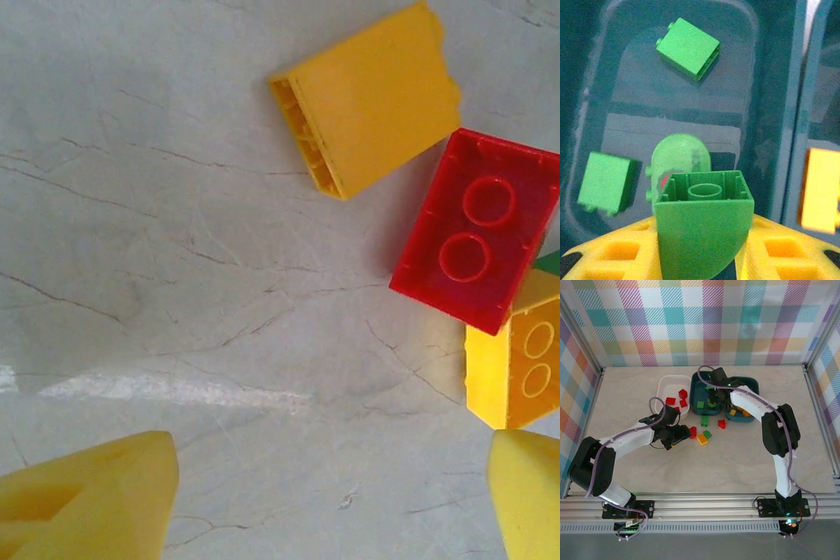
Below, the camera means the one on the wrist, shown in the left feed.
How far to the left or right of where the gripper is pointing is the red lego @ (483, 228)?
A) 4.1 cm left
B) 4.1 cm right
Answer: B
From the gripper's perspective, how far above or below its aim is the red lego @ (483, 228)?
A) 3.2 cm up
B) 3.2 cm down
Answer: A
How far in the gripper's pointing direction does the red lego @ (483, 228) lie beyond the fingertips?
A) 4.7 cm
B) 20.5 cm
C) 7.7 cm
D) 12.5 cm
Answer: A
